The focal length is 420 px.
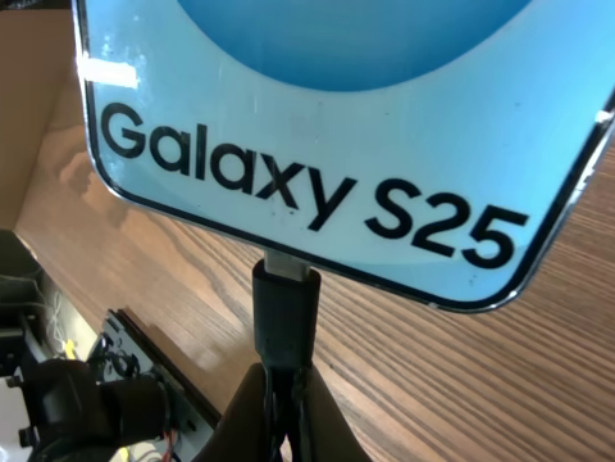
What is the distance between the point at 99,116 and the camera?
6.4cm

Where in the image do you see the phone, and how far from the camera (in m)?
(314, 116), 0.055 m

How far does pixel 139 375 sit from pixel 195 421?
89 millimetres

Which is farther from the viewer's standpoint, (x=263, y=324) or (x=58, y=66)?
(x=58, y=66)

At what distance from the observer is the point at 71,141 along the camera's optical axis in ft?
2.16

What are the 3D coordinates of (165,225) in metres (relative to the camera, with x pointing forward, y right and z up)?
(0.492, -0.171, 0.007)

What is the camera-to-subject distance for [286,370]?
0.09m

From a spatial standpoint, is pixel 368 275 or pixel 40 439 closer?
pixel 368 275

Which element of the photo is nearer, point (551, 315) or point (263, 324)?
point (263, 324)

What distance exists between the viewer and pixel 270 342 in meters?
0.09

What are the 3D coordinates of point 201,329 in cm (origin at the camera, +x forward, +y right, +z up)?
(43.7, -11.3, -10.4)

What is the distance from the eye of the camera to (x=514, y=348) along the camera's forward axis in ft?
0.90

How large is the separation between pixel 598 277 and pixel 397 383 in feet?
0.49

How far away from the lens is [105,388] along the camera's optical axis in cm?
37.6

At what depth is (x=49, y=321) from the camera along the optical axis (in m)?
2.26

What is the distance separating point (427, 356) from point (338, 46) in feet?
0.95

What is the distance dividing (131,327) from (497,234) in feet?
1.67

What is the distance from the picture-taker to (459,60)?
48 millimetres

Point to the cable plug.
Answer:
(287, 308)
